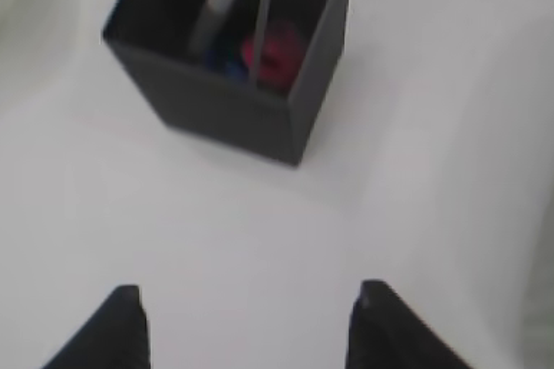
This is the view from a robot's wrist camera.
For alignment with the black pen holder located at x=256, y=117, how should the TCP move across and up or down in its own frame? right: 7 millimeters, down: 25 millimeters
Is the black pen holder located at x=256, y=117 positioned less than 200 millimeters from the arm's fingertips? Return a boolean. true
